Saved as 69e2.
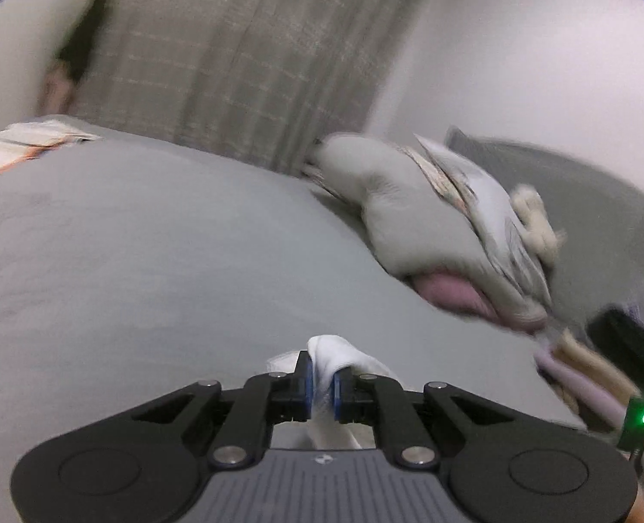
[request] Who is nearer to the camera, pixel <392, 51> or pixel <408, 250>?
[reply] pixel <408, 250>
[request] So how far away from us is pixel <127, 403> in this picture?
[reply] 8.9 inches
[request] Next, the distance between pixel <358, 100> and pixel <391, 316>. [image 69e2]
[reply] 91.6 inches
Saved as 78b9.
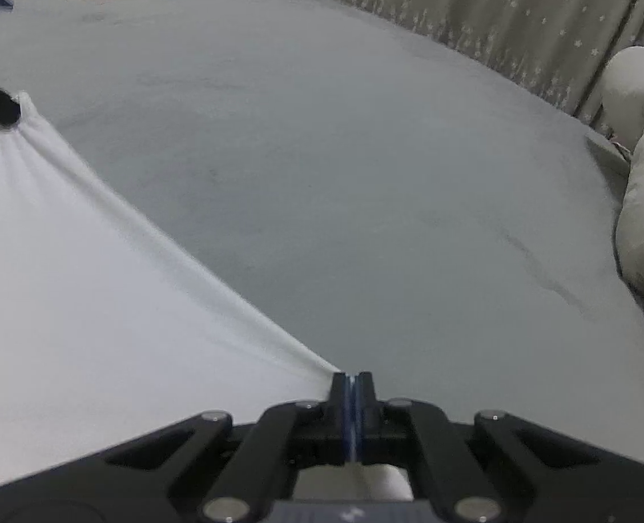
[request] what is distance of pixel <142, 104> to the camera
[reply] 12.7 inches
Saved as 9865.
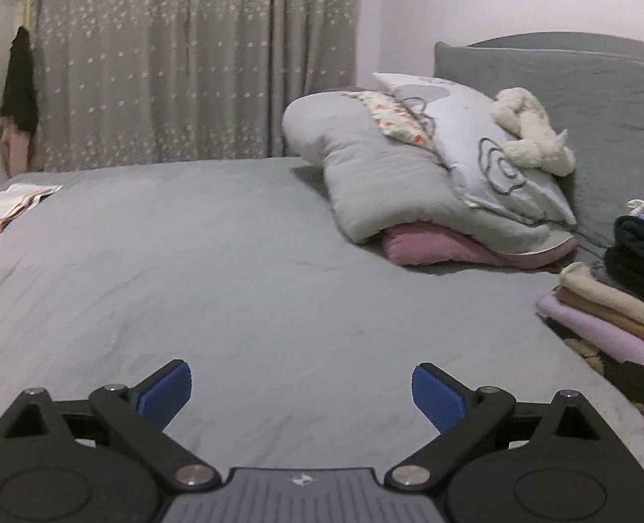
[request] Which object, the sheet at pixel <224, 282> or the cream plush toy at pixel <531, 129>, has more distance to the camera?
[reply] the cream plush toy
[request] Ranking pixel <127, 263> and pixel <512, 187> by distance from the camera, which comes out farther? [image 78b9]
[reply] pixel <512, 187>
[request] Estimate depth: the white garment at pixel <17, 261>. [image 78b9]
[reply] 6.8 inches
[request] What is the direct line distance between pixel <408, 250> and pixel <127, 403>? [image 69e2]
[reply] 26.8 inches
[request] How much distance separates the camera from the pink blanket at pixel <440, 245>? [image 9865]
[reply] 28.2 inches
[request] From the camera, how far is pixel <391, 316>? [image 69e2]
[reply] 22.5 inches
